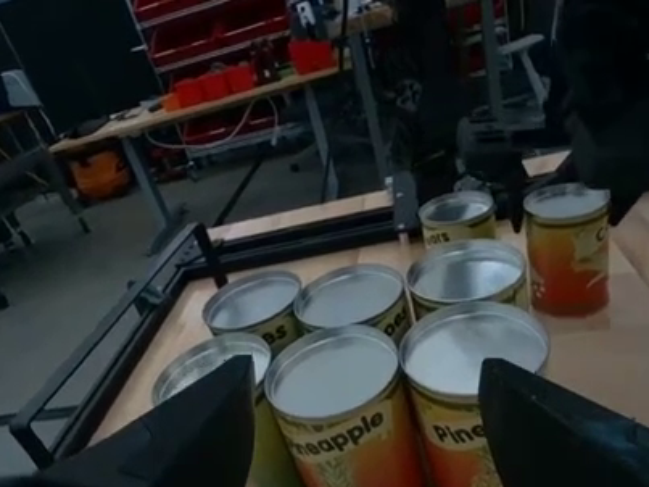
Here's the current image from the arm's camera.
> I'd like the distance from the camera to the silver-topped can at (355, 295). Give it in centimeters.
30.3 centimeters
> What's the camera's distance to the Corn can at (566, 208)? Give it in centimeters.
42.0 centimeters
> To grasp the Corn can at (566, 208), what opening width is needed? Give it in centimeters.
6.0 centimeters
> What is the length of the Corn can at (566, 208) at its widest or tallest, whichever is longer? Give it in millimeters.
112 millimeters
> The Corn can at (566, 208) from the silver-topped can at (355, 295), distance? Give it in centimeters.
22.2 centimeters
